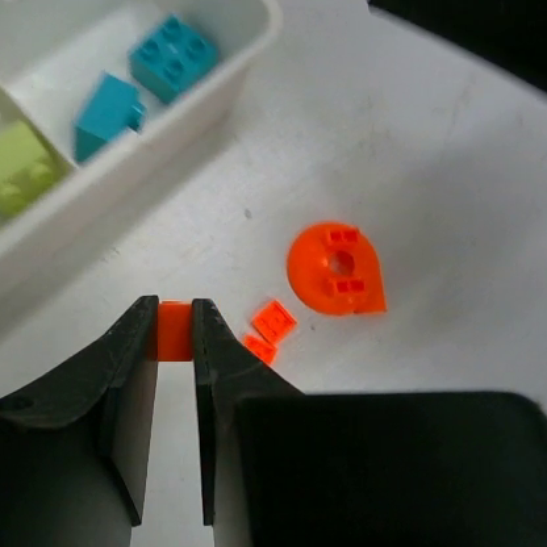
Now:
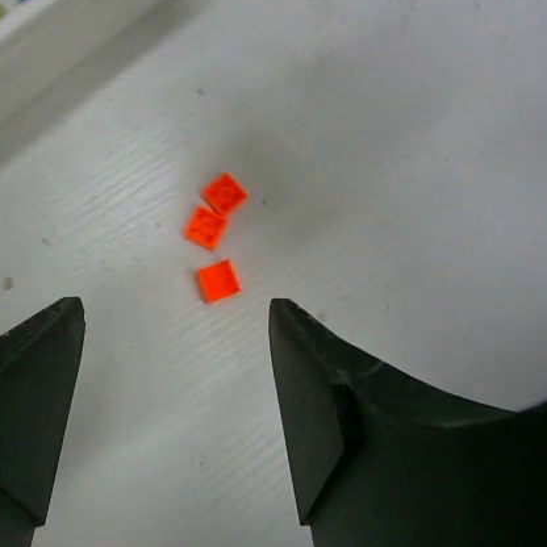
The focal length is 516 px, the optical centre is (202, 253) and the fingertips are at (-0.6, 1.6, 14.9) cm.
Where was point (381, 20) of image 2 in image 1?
[425, 136]
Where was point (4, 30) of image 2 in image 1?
[73, 191]
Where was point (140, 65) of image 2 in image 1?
[186, 189]
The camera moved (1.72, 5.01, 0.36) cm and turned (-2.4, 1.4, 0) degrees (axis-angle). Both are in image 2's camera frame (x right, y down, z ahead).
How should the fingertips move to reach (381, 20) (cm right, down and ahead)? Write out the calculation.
Match in image 1: (425, 136)
Lens distortion: small
Corrected for the turn = (425, 136) rotated by (2.4, -1.4, 0) degrees = (412, 114)
Parallax in y = 114 − 20 = 94 px
Pixels from centre = 114 − 253 = -139 px
Depth = (focal length × move down − pixels from centre × move ahead) / parallax = (516 × 5.01 − (-139) × 0.36) / 94 = (2585.16 − (-50.04)) / 94 = 2635.2 / 94 = 28.0 cm
Right of the camera ≈ 9.9 cm
Down from the camera ≈ -12.8 cm
Offset = (right, down, depth) − fingertips = (9.9, -12.8, 28.0) − (-0.6, 1.6, 14.9) = (10.5, -14.4, 13.1) cm
Is that point where the fingertips would close? no
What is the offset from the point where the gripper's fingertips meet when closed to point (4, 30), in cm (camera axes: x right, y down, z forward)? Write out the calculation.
Match in image 1: (73, 191)
Lens distortion: small
Corrected for the turn = (73, 191) rotated by (2.4, -1.4, 0) degrees = (59, 168)
Parallax in y = 168 − 30 = 138 px
Pixels from centre = 168 − 253 = -85 px
Depth = (focal length × move down − pixels from centre × move ahead) / parallax = (516 × 5.01 − (-85) × 0.36) / 138 = (2585.16 − (-30.6)) / 138 = 2615.76 / 138 = 19.0 cm
Right of the camera = (x − centre x) × depth / focal length = (4 − 202) × 19.0 / 516 = -7.3 cm
Down from the camera = (y − centre y) × depth / focal length = (30 − 253) × 19.0 / 516 = -8.2 cm
Offset = (right, down, depth) − fingertips = (-7.3, -8.2, 19.0) − (-0.6, 1.6, 14.9) = (-6.7, -9.8, 4.1) cm
Is that point where the fingertips would close? no
